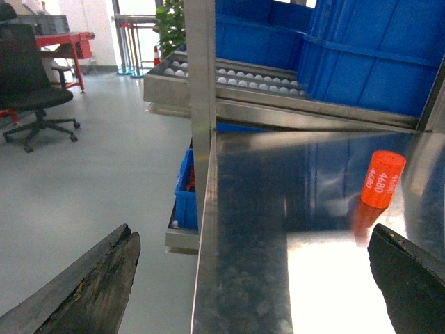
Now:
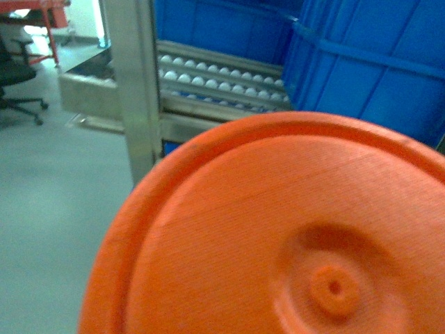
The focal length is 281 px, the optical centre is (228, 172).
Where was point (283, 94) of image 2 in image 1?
[299, 89]
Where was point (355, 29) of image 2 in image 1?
[351, 32]
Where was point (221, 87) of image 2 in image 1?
[250, 85]
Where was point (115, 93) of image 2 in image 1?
[183, 85]
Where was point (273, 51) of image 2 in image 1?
[287, 59]
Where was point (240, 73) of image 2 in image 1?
[263, 77]
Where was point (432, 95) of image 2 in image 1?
[413, 77]
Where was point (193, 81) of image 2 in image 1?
[229, 82]
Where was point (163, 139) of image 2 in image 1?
[217, 117]
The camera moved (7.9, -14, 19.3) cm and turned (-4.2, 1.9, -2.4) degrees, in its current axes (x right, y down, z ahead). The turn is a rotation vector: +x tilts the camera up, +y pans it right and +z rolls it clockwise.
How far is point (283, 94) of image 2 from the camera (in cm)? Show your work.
Match in image 1: (299, 89)
Lens distortion: small
Without the rotation = (299, 89) rotated by (4.2, -1.9, 2.4) degrees = (295, 70)
Shift in y = 70 - 94 = -24 px
Pixels from centre = 70 - 172 = -102 px
Depth = (focal length · move down - pixels from centre · move ahead) / shift = (281 · (-14) - (-102) · 19.3) / (-24) = (-3934 - (-1968.6)) / (-24) = -1965.4 / (-24) = 81.9 cm
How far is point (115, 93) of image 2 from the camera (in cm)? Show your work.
Match in image 1: (183, 85)
Lens distortion: small
Without the rotation = (183, 85) rotated by (4.2, -1.9, 2.4) degrees = (176, 59)
Shift in x = 176 - 115 = 61 px
Pixels from centre = 176 - 228 = -52 px
Depth = (focal length · move right - pixels from centre · move ahead) / shift = (281 · 7.9 - (-52) · 19.3) / 61 = (2219.9 - (-1003.6)) / 61 = 3223.5 / 61 = 52.8 cm
